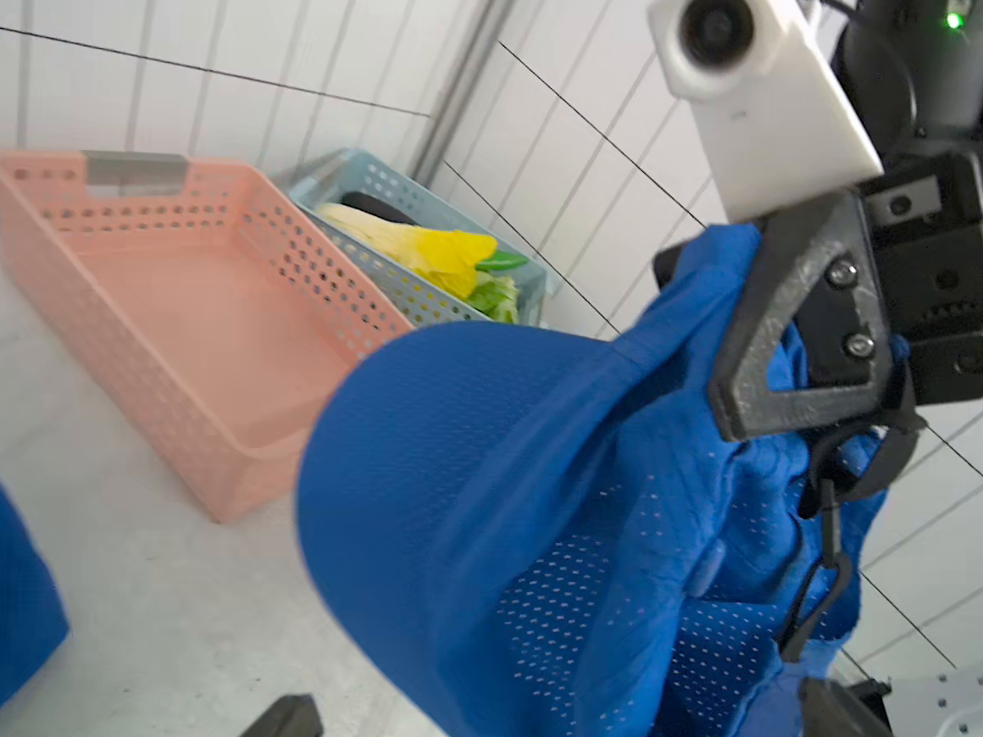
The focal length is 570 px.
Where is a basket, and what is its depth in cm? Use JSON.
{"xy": [191, 286], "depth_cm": 51.3}
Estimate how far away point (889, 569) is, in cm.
64.9
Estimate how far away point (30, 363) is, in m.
0.387
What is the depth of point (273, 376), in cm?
49.5
